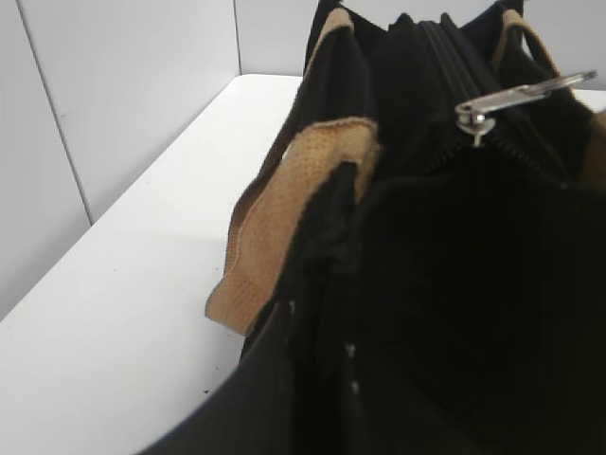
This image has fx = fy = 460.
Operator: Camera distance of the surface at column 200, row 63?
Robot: 24.0 inches
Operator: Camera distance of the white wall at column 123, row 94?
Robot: 17.9 inches
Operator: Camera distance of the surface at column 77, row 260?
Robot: 14.7 inches
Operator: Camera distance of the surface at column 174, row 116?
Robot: 21.9 inches
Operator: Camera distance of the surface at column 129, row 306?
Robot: 13.0 inches
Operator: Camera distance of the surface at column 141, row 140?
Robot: 19.4 inches
